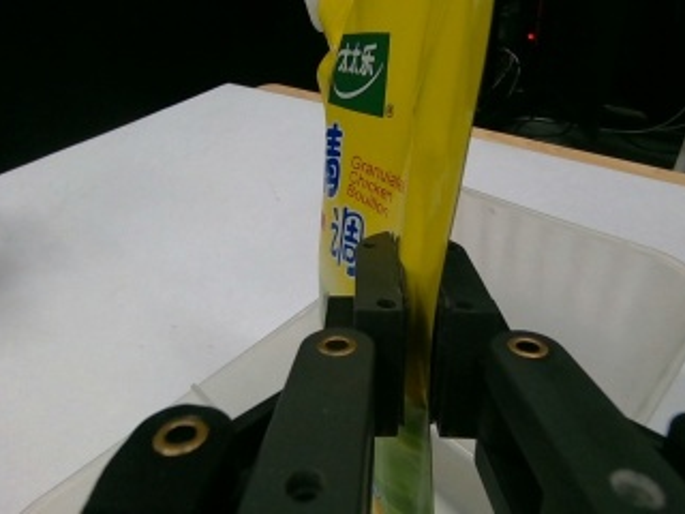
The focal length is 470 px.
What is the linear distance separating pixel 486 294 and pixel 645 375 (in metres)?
0.160

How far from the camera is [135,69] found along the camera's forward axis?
1.098 metres

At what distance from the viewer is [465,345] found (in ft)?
0.253

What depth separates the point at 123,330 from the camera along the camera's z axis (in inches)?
12.26

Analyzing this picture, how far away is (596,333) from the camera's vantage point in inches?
7.97

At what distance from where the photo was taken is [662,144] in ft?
5.207

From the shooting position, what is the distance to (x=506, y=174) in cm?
39.1

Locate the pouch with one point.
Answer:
[416,138]

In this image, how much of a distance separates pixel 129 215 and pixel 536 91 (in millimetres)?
1835

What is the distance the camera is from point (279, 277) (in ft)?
1.080

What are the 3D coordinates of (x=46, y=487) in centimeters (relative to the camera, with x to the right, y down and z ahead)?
(-14.4, 11.2, 23.2)

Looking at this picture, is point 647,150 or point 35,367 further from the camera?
point 647,150

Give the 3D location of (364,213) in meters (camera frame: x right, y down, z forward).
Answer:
(0.006, -0.012, 0.126)

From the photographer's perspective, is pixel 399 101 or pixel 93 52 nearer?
pixel 399 101

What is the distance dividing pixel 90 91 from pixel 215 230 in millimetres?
876

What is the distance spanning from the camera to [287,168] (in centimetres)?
46.0

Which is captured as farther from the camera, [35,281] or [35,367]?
[35,281]

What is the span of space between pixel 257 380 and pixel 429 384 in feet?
0.472
